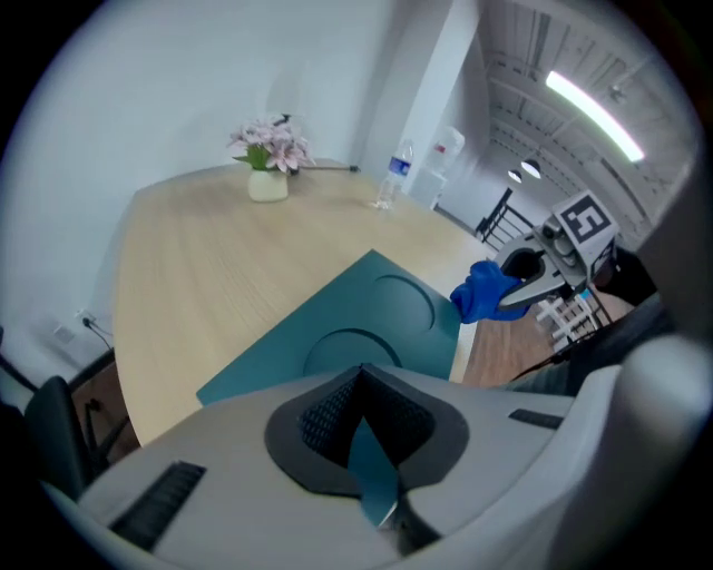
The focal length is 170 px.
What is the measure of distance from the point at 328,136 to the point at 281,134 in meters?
0.755

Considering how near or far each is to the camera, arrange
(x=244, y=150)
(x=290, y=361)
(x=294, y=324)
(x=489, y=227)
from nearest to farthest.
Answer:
(x=290, y=361) → (x=294, y=324) → (x=244, y=150) → (x=489, y=227)

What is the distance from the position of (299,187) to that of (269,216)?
21.3 centimetres

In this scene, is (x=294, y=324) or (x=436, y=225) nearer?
(x=294, y=324)

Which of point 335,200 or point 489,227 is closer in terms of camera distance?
point 335,200

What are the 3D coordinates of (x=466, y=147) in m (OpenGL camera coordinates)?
(2.698, 3.376, -3.035)

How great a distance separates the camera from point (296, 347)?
0.119 m

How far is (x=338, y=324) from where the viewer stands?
5.62 inches

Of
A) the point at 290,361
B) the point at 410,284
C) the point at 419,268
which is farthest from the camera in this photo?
the point at 419,268

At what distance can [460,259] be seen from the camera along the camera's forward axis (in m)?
0.450

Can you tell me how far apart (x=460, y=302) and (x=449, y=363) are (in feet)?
0.289

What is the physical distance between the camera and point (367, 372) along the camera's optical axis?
0.322 ft

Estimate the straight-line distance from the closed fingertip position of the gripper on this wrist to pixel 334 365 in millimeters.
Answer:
30

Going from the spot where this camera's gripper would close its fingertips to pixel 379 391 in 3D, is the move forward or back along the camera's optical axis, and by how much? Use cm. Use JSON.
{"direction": "back", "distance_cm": 3.0}

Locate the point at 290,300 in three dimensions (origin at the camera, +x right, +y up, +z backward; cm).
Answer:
(-9.2, -2.3, -21.9)

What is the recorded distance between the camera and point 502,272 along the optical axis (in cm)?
19.1

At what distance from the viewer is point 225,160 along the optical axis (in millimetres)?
490

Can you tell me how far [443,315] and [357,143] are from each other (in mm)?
1270

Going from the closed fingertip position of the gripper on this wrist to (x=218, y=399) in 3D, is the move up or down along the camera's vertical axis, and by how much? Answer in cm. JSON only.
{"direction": "down", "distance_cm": 2.5}

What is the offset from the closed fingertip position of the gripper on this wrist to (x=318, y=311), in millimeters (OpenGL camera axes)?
(-43, 29, -36)

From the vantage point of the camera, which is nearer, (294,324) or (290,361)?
(290,361)

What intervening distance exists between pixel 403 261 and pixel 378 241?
0.251ft

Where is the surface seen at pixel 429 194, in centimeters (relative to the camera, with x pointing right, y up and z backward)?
(76.4, 94.6, -157.6)

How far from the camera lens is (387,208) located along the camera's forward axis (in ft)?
1.750

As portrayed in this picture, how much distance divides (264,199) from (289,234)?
15.6 cm

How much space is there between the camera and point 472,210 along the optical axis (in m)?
3.732

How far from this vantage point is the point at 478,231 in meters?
3.730
